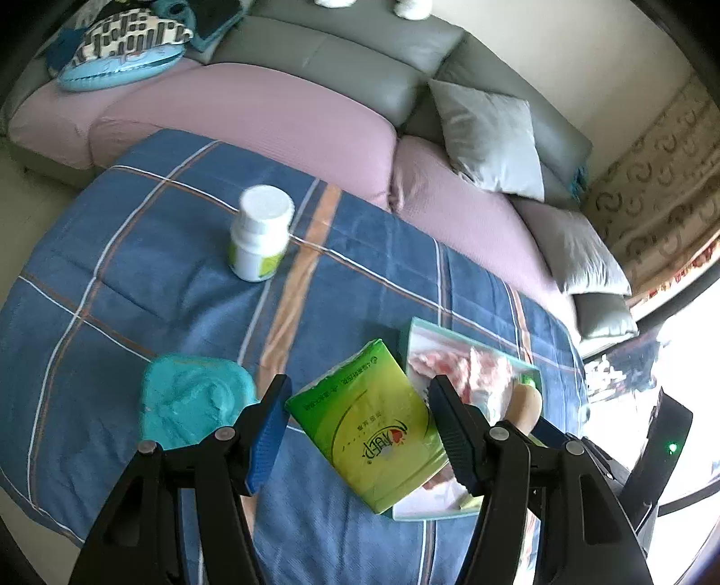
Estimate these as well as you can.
the green tissue pack seen at (371,427) depth estimate (centimetres) ... 9.7
the surface at (182,193) distance from viewpoint (centimetres) ... 27.9
depth reading for the surface at (277,224) (centimetres) ... 22.6
the surface at (244,246) depth (centimetres) ... 23.9
camera-to-surface at (225,259) distance (centimetres) ... 28.0
the surface at (499,273) range from camera (centimetres) ... 55.9
more remote of the surface at (528,424) and the surface at (546,193) ... surface at (546,193)
